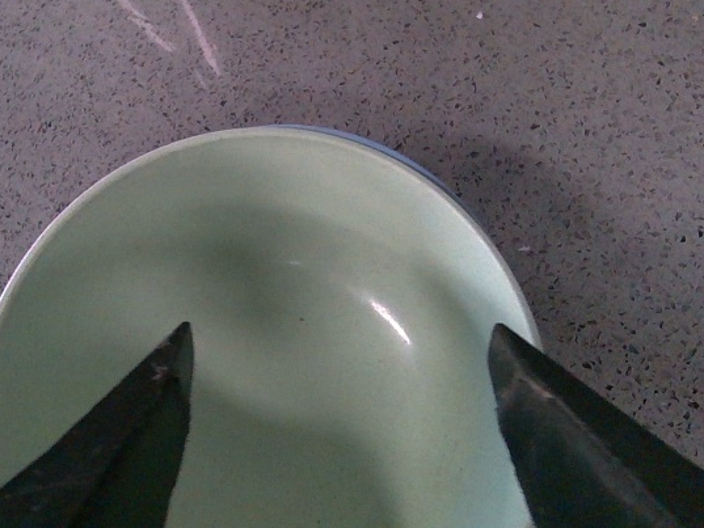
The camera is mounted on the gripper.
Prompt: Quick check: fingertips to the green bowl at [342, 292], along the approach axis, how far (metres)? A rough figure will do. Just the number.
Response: 0.08

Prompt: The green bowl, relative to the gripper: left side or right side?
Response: right

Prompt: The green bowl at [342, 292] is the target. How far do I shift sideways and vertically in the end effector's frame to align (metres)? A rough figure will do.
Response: right by 0.01 / down by 0.05

